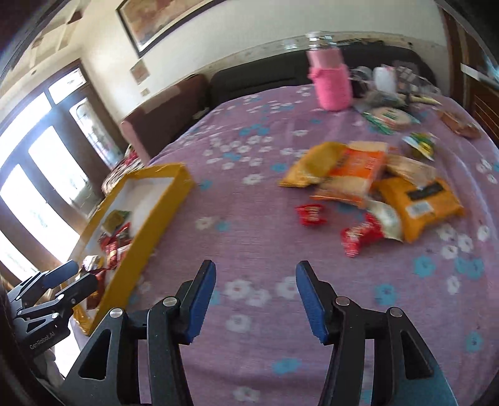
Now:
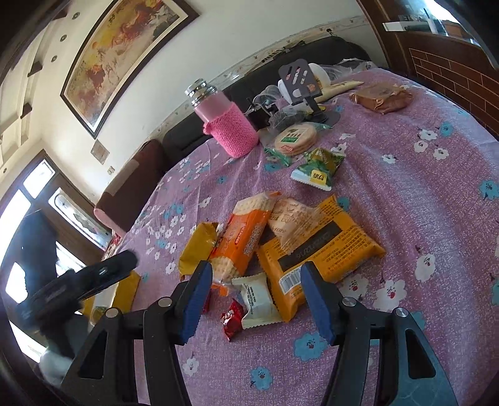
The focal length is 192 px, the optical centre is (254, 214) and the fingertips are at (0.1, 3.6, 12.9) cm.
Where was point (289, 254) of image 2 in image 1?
[419, 190]
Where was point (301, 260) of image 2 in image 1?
[422, 198]
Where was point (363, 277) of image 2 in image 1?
[451, 226]
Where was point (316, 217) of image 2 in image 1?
[434, 173]
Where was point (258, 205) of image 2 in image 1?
[384, 148]
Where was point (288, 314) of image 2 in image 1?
[414, 235]
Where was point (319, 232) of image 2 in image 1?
[431, 185]
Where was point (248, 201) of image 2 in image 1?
[366, 143]
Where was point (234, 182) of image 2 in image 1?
[335, 126]
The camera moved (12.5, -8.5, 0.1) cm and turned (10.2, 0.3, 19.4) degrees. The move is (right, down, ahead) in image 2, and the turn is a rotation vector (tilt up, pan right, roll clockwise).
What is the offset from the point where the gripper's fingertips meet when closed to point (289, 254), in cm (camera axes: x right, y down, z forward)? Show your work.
Same point in image 1: (419, 190)
Lens distortion: too large to triangulate
Depth ≈ 15.8 cm
Right of the camera = (x - centre x) * depth / focal length = (289 - 254) * 15.8 / 192 = 2.9 cm
Down from the camera = (y - centre y) * depth / focal length = (254 - 214) * 15.8 / 192 = 3.3 cm
Offset = (right, down, depth) - fingertips = (2.9, 3.3, 15.8) - (0.1, 3.6, 12.9) = (2.8, -0.3, 2.9) cm
Is that point where the fingertips would close? no
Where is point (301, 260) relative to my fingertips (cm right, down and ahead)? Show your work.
Same point in image 1: (422, 198)
Lens distortion: too large to triangulate
Depth ≈ 14.8 cm
Right of the camera ≈ 3.8 cm
Down from the camera ≈ 3.7 cm
Offset = (right, down, depth) - fingertips = (3.8, 3.7, 14.8) - (0.1, 3.6, 12.9) = (3.7, 0.1, 1.9) cm
Is that point where the fingertips would close? no
